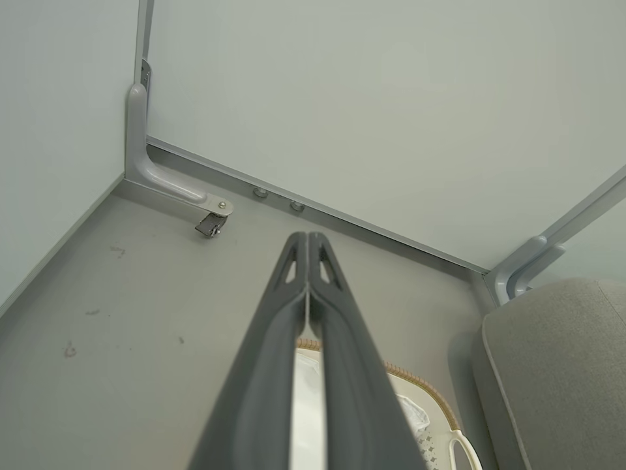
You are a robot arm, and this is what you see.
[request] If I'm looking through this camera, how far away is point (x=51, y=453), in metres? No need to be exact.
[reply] 0.36 m.
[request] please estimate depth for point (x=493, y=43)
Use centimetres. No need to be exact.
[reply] 52 cm.
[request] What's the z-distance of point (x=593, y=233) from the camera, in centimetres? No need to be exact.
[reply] 79 cm.
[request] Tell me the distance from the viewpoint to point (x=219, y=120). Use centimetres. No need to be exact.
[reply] 64 cm.
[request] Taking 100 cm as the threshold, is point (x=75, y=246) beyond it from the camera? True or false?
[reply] False.
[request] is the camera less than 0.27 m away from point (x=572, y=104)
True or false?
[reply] False.
